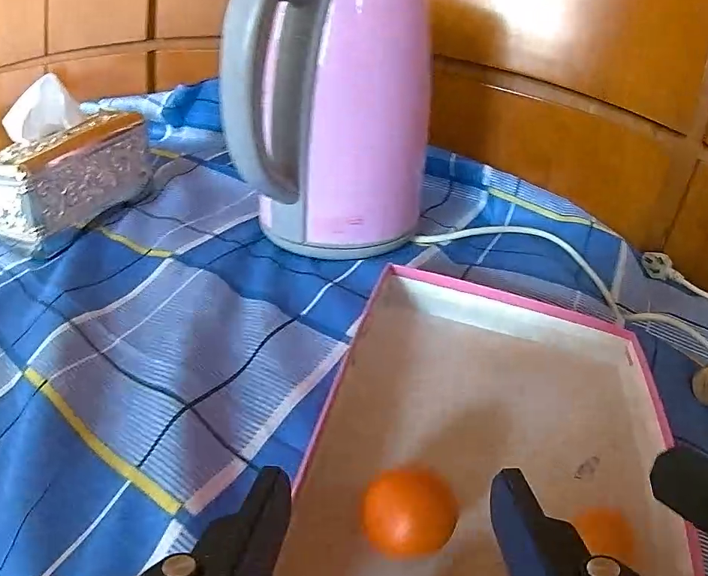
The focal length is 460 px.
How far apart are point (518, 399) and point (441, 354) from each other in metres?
0.056

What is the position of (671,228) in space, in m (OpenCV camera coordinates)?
(0.356, -0.081, 0.433)

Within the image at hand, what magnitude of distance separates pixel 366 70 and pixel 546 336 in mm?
227

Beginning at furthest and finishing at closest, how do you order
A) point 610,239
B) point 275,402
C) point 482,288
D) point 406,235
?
point 610,239
point 406,235
point 482,288
point 275,402

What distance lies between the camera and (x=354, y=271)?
0.362 m

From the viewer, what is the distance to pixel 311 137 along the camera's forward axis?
12.60 inches

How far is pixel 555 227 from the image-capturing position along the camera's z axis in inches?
18.46

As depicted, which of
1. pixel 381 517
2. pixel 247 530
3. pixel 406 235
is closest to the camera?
pixel 247 530

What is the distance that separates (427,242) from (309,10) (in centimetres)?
22.6

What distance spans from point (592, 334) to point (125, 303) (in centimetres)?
33.8

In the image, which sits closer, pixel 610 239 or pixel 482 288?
pixel 482 288

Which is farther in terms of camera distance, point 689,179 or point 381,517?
point 689,179

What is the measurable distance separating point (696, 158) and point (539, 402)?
0.362 metres

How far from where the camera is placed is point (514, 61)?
17.25 inches

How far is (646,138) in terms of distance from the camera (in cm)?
40.8

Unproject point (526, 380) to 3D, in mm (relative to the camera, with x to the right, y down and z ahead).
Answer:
(109, 57, 273)

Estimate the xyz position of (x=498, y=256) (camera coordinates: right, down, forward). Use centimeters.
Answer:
(13.2, -3.1, 41.0)

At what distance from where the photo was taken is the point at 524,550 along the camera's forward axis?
0.078 meters

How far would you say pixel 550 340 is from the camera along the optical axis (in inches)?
11.99

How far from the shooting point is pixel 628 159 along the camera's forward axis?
0.427m

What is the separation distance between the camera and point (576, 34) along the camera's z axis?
39.3cm

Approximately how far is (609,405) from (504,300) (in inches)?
3.97

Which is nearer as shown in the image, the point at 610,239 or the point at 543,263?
the point at 543,263
